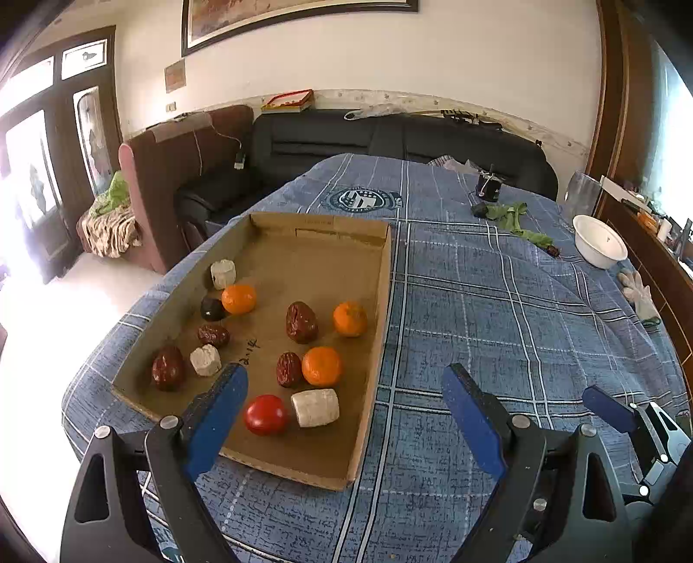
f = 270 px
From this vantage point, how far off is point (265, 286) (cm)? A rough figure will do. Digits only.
29

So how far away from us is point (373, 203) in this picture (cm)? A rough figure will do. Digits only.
47

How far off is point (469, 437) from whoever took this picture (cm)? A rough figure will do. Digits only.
8

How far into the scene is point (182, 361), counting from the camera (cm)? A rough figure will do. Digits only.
20

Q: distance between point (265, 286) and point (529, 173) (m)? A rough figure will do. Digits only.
1.43

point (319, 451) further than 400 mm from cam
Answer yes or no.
no

